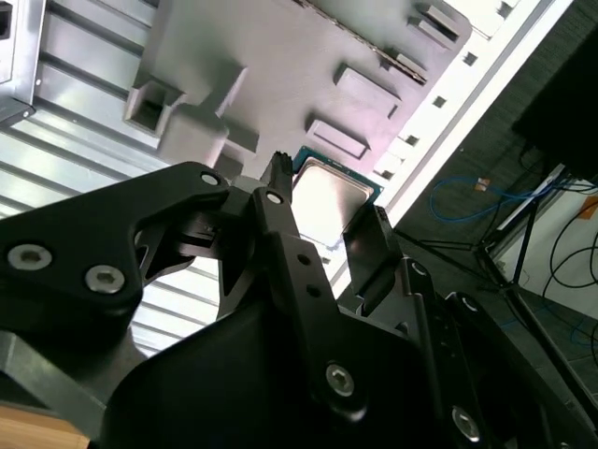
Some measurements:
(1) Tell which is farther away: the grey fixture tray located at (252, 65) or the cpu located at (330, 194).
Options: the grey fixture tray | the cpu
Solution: the grey fixture tray
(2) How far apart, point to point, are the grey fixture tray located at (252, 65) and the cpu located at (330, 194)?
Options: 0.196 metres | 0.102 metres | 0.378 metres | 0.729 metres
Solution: 0.196 metres
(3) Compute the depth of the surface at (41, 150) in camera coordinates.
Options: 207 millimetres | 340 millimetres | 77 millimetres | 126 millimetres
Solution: 340 millimetres
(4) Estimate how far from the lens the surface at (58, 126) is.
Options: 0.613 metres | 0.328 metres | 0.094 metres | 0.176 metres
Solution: 0.328 metres
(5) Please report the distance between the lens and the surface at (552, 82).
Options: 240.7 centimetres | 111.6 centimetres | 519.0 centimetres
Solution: 111.6 centimetres
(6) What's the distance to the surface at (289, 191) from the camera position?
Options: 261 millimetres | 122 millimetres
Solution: 122 millimetres
